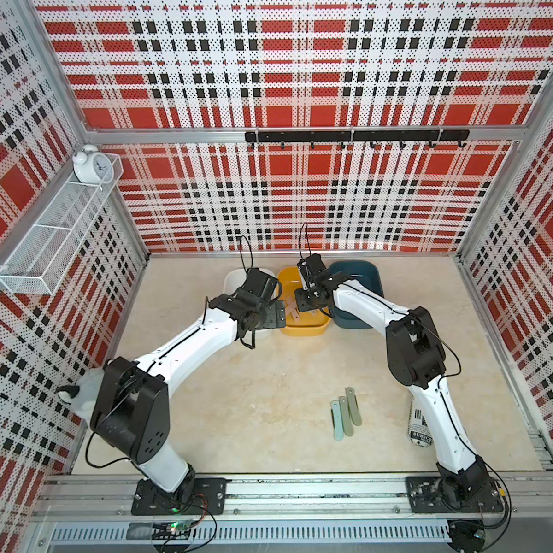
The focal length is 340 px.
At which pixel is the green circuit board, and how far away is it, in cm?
(181, 529), 70.1 cm
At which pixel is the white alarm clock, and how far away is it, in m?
(91, 166), 0.810 m
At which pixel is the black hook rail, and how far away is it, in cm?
(342, 136), 90.6 cm
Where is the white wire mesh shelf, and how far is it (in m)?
(43, 253), 0.718 m
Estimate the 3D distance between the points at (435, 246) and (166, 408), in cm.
112.0
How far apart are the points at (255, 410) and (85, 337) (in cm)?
51.2
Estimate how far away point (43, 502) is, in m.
0.759
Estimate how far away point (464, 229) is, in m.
1.208
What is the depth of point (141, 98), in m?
0.859
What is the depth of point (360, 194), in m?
1.113
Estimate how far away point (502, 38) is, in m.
0.769
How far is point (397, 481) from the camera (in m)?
0.780
